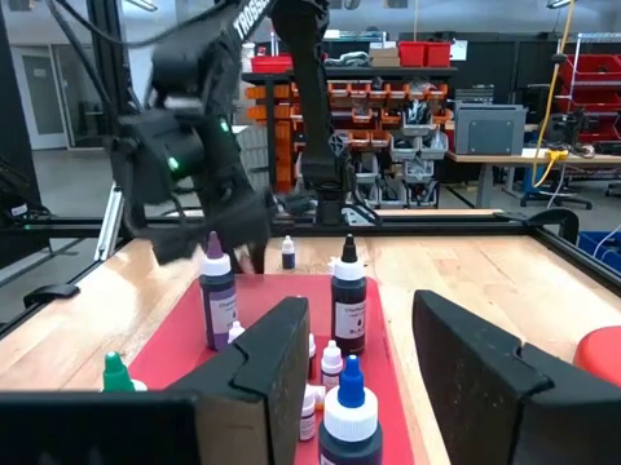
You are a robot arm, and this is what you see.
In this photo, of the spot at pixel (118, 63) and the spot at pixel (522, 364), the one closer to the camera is the spot at pixel (522, 364).
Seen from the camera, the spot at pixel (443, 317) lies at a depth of 8.7 centimetres.
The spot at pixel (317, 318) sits 48.0 centimetres from the camera.
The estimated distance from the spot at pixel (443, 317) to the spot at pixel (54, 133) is 501.6 centimetres.
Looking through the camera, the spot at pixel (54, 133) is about 425.6 centimetres away.
